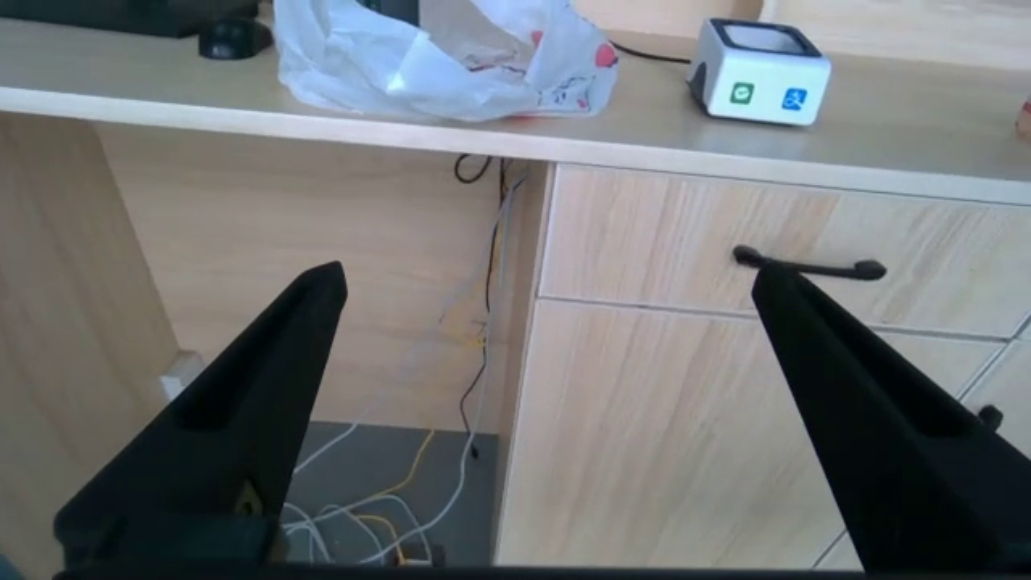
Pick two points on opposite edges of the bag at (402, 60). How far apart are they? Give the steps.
Actual size: about 28.9 cm
Opposite edges: (281, 60), (617, 60)
Apparent size = 617 - 281 = 336 px
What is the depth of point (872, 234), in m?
0.440
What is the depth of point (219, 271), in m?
1.012
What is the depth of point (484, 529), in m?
1.075
